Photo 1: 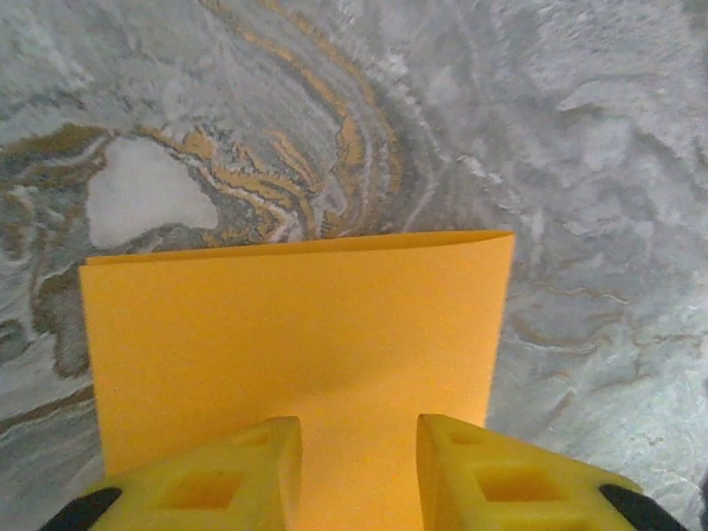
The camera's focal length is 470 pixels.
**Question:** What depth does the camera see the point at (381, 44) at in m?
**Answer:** around 0.096m

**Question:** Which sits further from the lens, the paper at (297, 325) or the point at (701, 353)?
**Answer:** the point at (701, 353)

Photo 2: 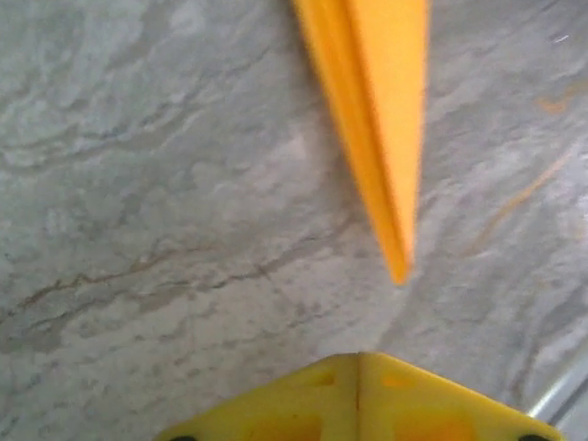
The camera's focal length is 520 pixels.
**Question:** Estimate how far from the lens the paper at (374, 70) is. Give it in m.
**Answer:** around 0.084m

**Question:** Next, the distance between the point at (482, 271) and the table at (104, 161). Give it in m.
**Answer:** around 0.090m

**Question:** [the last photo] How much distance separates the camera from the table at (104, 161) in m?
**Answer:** around 0.077m

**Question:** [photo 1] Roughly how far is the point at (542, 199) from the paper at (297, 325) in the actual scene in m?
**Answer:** around 0.081m

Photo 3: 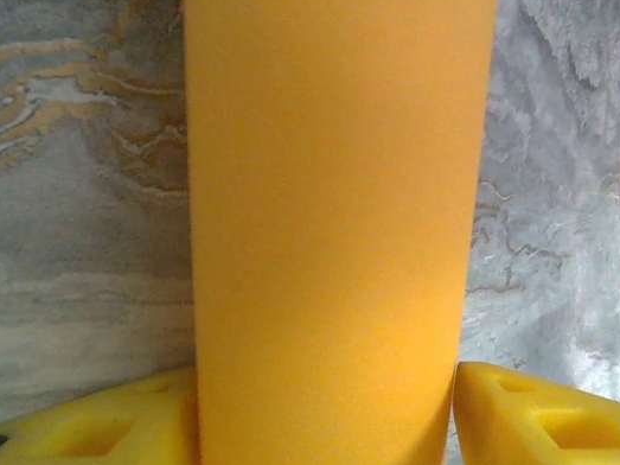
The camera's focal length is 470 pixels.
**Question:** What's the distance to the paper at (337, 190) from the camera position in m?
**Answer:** around 0.063m

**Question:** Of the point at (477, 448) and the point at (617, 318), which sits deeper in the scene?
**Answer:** the point at (617, 318)

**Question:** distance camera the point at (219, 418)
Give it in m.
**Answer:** around 0.074m

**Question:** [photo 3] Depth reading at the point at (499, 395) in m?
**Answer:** around 0.074m

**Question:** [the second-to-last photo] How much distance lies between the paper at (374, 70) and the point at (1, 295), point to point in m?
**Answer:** around 0.065m

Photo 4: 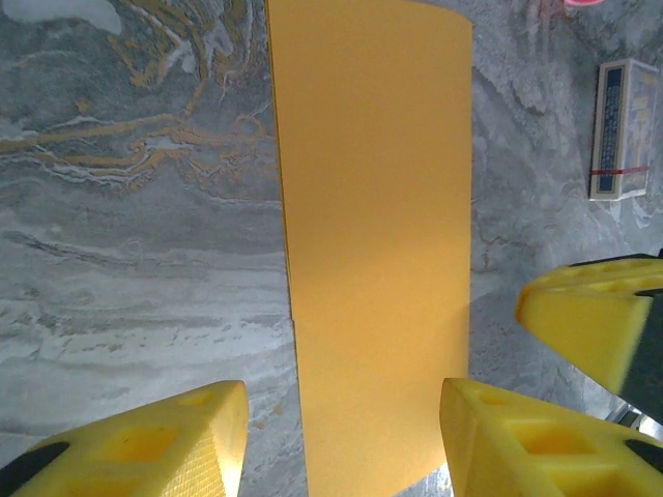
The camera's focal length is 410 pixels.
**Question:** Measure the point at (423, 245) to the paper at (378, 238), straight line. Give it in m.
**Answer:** around 0.028m

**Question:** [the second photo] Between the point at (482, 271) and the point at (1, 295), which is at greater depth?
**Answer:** the point at (482, 271)

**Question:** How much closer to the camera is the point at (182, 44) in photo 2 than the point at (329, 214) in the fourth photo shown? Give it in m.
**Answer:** 0.064m

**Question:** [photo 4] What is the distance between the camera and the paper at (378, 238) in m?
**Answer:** around 0.157m

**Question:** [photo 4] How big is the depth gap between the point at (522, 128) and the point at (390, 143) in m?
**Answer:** around 0.060m

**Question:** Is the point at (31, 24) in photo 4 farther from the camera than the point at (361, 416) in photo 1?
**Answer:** no

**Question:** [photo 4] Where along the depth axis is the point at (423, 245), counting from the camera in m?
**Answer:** around 0.174m

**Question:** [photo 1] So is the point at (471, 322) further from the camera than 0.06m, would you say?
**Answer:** yes

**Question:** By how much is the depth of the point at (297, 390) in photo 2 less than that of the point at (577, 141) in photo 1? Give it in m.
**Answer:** 0.058m

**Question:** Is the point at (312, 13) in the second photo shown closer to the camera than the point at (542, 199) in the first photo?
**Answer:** yes

